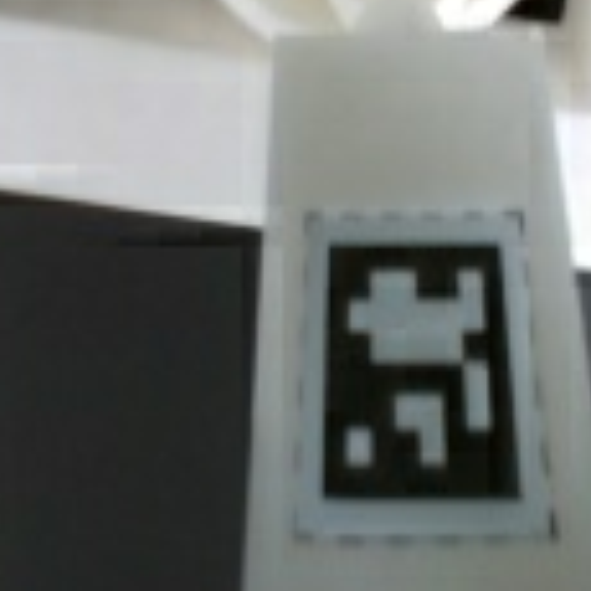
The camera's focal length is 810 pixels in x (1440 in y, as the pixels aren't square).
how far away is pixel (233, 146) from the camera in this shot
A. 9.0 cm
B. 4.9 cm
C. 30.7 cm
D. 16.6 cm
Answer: D.
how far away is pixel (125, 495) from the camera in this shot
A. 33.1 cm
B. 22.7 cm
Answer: B.
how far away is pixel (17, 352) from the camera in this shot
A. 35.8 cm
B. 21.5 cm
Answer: B.
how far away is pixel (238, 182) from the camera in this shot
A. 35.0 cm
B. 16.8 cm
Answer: B.
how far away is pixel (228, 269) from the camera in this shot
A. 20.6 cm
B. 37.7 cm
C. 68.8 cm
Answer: A.
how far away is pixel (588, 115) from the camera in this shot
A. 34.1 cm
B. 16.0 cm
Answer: B.
